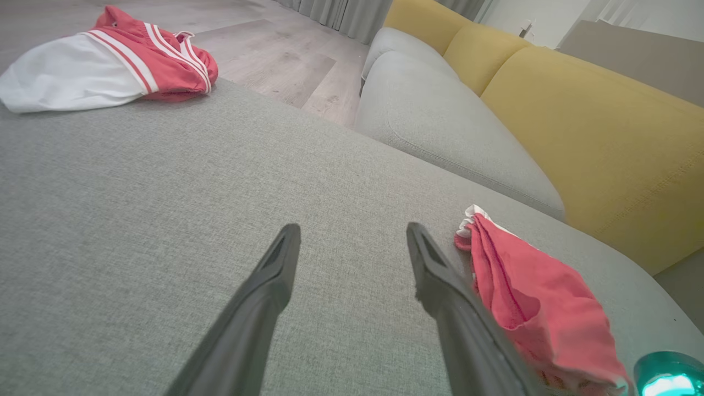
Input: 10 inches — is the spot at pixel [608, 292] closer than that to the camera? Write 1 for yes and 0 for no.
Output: 0
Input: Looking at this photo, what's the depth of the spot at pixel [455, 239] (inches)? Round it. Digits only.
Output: 11
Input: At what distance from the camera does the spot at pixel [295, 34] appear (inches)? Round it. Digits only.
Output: 89
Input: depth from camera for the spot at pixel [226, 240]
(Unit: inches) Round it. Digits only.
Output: 8
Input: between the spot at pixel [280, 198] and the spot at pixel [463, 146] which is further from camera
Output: spot at pixel [463, 146]
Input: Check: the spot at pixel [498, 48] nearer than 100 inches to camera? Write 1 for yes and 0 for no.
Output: 1
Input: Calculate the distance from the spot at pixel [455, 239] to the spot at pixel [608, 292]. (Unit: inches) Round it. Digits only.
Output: 10
